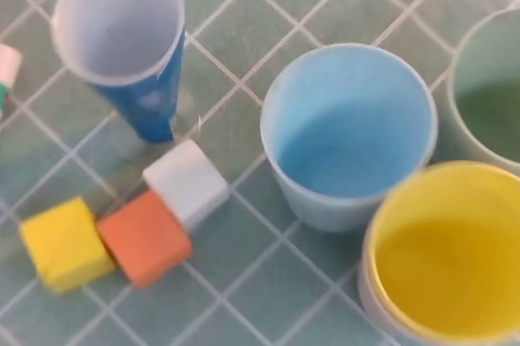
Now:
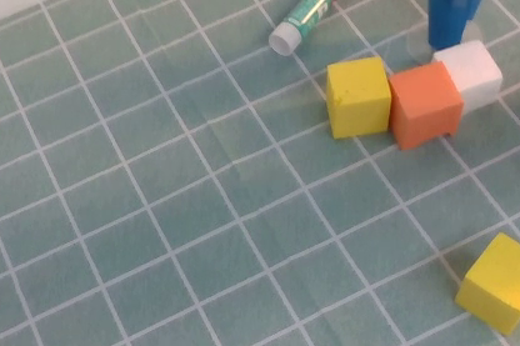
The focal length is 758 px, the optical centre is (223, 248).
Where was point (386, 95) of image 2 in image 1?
[100, 253]
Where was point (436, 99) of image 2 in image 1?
[158, 246]
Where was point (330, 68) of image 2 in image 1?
[24, 228]
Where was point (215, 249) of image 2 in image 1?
out of view
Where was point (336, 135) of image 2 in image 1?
[61, 290]
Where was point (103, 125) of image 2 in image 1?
out of view
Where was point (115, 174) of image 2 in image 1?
out of view
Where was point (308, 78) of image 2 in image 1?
[6, 214]
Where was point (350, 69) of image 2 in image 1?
[48, 225]
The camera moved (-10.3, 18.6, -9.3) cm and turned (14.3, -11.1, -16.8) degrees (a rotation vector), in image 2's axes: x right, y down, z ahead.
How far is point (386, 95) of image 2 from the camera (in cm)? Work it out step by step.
Same point in image 1: (100, 253)
Lens distortion: small
With the camera's turn undone = (100, 253) rotated by (-14.3, 11.1, 16.8) degrees = (221, 428)
Disparity in y = 428 - 95 = 333 px
Pixels from centre = 428 - 248 = 180 px
Depth = (focal length * move down - pixels from centre * move ahead) / disparity = (758 * 18.6 - 180 * (-9.3)) / 333 = (14098.8 - (-1674)) / 333 = 15772.8 / 333 = 47.4 cm
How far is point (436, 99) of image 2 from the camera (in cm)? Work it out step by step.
Same point in image 1: (158, 246)
Lens distortion: small
With the camera's turn undone = (158, 246) rotated by (-14.3, 11.1, 16.8) degrees = (279, 439)
Disparity in y = 439 - 99 = 340 px
Pixels from centre = 439 - 248 = 191 px
Depth = (focal length * move down - pixels from centre * move ahead) / disparity = (758 * 18.6 - 191 * (-9.3)) / 340 = (14098.8 - (-1776.3)) / 340 = 15875.1 / 340 = 46.7 cm
